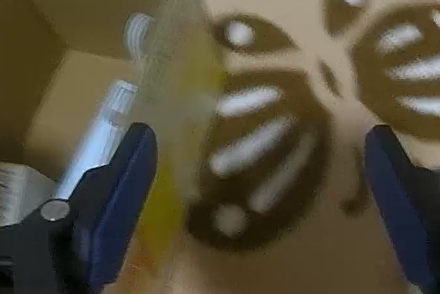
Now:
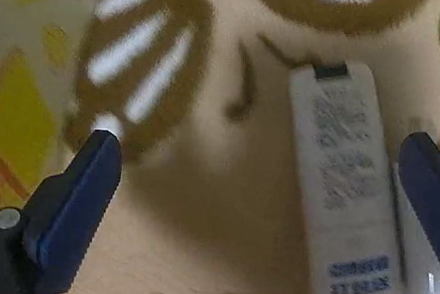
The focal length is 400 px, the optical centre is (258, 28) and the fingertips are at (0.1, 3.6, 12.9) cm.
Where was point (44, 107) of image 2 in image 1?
[178, 196]
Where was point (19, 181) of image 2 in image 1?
[149, 263]
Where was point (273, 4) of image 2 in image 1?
[384, 116]
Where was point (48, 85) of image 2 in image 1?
[181, 176]
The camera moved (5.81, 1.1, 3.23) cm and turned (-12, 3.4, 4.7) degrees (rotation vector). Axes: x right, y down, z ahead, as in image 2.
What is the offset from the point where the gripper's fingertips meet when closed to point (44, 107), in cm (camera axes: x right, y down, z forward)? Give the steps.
Same point in image 1: (178, 196)
Lens distortion: too large to triangulate
Depth by eye ≈ 17.6 cm
Right of the camera ≈ -10.7 cm
Down from the camera ≈ 3.9 cm
From the fingertips = (right, down, depth) − fingertips = (-10.7, 3.9, 17.6) − (0.1, 3.6, 12.9) = (-10.8, 0.3, 4.7) cm
Would the fingertips close on that exact spot? no
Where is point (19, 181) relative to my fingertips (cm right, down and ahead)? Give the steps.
Same point in image 1: (149, 263)
Lens distortion: too large to triangulate
Depth by eye ≈ 15.2 cm
Right of the camera ≈ -11.2 cm
Down from the camera ≈ 7.2 cm
From the fingertips = (right, down, depth) − fingertips = (-11.2, 7.2, 15.2) − (0.1, 3.6, 12.9) = (-11.3, 3.6, 2.3) cm
Would the fingertips close on that exact spot? no
